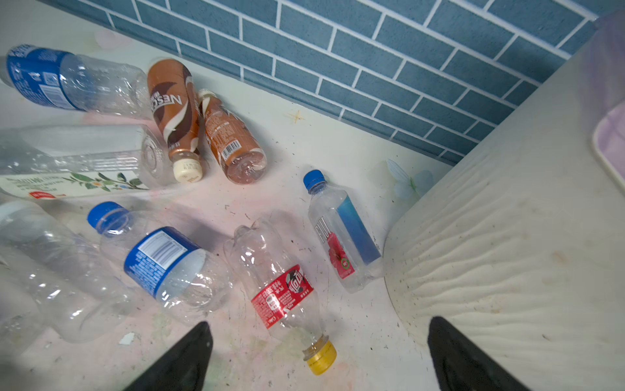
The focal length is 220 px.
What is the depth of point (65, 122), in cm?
29.9
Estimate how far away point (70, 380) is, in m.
0.195
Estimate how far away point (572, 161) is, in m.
0.132
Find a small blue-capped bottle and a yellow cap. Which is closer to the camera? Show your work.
Small blue-capped bottle: pixel (345, 233), depth ≈ 28.5 cm
Yellow cap: pixel (320, 358), depth ≈ 21.4 cm
Comparison: 21.4 < 28.5
Closer to the camera: yellow cap
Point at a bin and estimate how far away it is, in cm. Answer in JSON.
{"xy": [507, 237], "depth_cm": 17.6}
